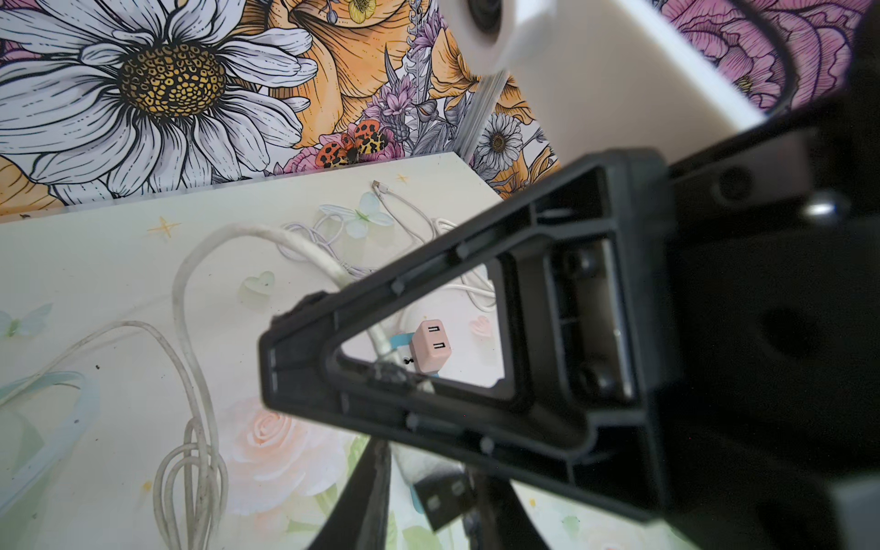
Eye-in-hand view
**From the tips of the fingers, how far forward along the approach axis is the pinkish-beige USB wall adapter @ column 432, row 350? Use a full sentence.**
The along-axis distance from the fingertips to the pinkish-beige USB wall adapter @ column 432, row 350 works out to 18.2 cm.

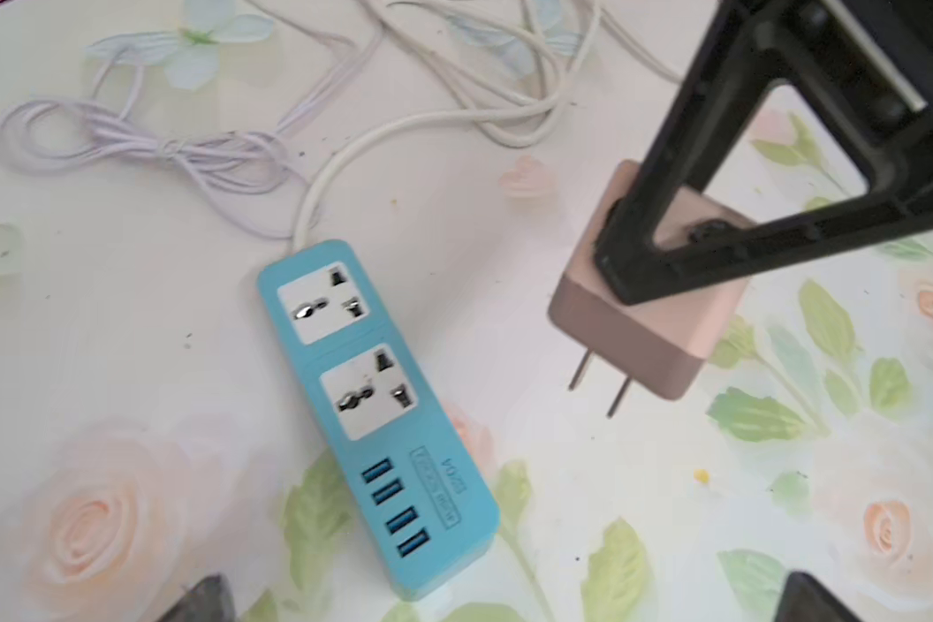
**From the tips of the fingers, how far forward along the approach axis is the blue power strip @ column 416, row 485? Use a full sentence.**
The along-axis distance from the fingertips to the blue power strip @ column 416, row 485 works out to 12.4 cm.

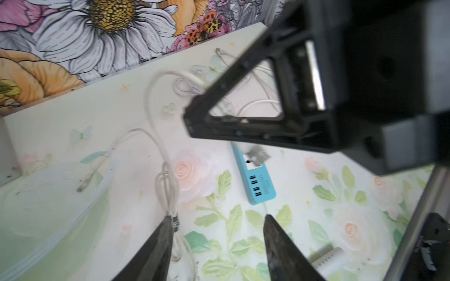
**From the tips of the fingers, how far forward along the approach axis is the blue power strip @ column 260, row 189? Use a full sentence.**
The along-axis distance from the fingertips to the blue power strip @ column 260, row 189 works out to 17.1 cm.

